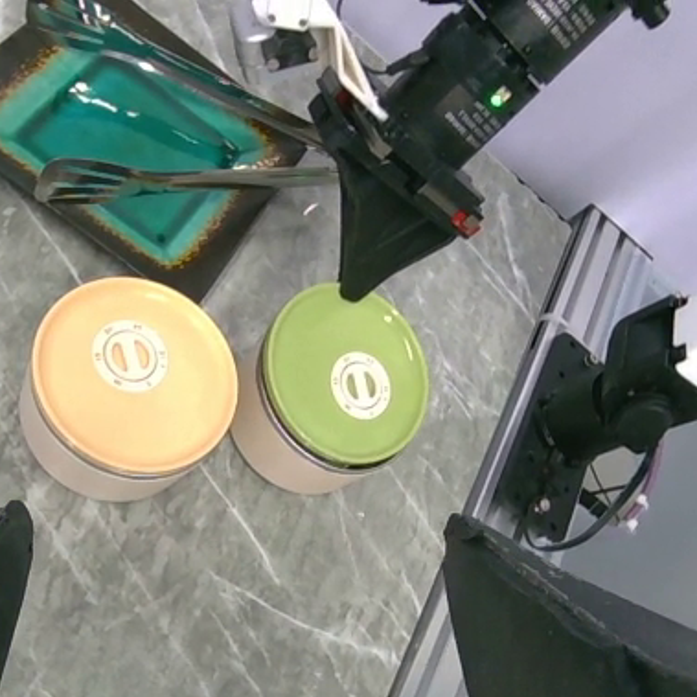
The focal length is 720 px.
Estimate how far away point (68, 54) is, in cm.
51.3
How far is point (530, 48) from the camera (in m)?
0.333
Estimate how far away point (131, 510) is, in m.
0.441
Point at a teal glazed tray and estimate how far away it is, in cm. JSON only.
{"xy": [39, 102], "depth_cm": 48.9}
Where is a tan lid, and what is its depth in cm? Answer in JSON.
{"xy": [133, 374], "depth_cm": 39.4}
